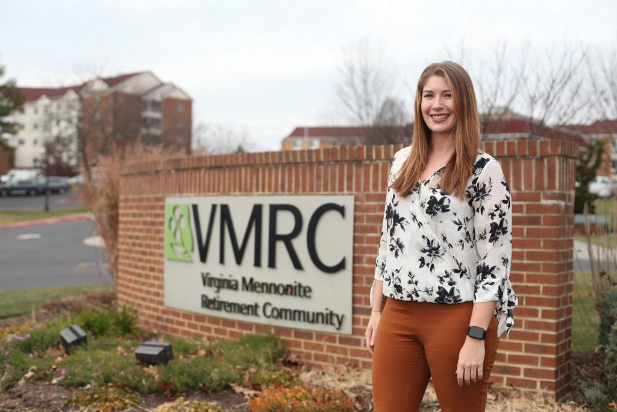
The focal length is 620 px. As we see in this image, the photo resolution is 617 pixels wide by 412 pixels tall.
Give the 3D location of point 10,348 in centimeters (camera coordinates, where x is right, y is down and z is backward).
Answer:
(-257, 123, -537)

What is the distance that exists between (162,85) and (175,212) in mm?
67506

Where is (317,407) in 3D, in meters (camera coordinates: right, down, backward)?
(0.06, 1.28, -3.96)

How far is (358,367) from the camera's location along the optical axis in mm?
5008

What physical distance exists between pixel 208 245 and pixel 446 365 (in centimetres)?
411

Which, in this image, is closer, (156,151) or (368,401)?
(368,401)

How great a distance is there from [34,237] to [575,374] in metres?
20.3

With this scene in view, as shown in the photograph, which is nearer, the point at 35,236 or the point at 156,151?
the point at 156,151

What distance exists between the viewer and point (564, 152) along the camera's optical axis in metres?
4.31

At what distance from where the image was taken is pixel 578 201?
18656 mm

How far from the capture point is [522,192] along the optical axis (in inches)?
172

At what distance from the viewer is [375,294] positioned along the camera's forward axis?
259 centimetres

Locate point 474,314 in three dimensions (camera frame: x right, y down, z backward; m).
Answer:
(0.59, 0.38, -2.20)

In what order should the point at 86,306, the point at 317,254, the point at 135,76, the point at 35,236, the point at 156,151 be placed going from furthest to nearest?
the point at 135,76
the point at 35,236
the point at 156,151
the point at 86,306
the point at 317,254

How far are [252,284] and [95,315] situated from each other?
1763 millimetres

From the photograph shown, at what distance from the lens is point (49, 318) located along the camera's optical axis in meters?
7.26

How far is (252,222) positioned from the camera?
5688 mm

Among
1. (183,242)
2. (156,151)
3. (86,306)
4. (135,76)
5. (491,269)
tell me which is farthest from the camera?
(135,76)

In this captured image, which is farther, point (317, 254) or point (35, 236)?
point (35, 236)

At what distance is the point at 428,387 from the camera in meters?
4.46

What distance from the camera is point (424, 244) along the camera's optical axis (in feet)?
7.68

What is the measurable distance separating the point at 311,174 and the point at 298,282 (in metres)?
0.93

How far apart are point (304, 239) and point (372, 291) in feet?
8.73
